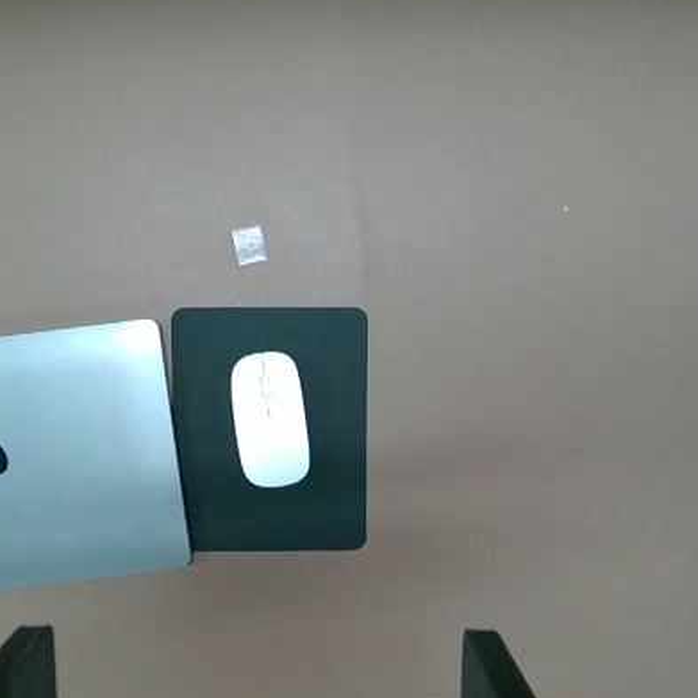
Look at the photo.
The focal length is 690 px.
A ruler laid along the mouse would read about 0.11 m.
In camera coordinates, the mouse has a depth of 0.56 m.
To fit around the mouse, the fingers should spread 0.06 m.
